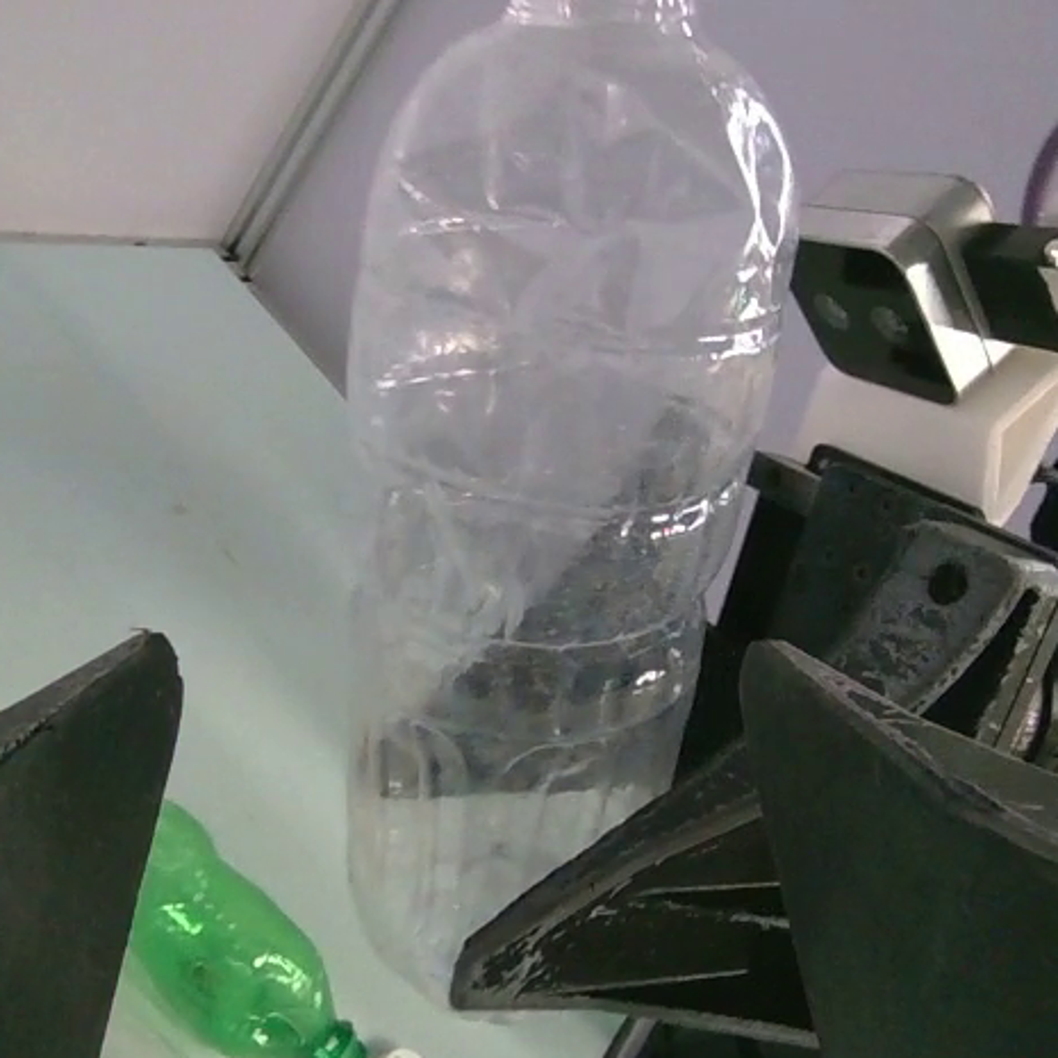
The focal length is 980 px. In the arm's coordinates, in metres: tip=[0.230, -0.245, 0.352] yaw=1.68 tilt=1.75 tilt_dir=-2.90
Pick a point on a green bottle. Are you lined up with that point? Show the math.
Green bottle: pixel (224, 954)
Where the gripper would land, going straight down: below the image
Offset right in the image ≈ 0.081 m
Offset up in the image ≈ 0.121 m
Image right, in the arm's axes = (cos(yaw), sin(yaw)) = (cos(1.68), sin(1.68)) = (-0.109, 0.994)
Image up, in the arm's axes = (-sin(yaw), cos(yaw)) = (-0.994, -0.109)
Move = offset right × image right + offset up × image up = 0.081 × (-0.109, 0.994) + 0.121 × (-0.994, -0.109) = (-0.129, 0.067) m
Target = tip + move = (0.230, -0.245) + (-0.129, 0.067) = (0.101, -0.178) m
Length of the move = √((-0.129)² + 0.067²) = 0.145 m
Lined up (within 0.02 m)? 0.145 ≥ 0.02, so no
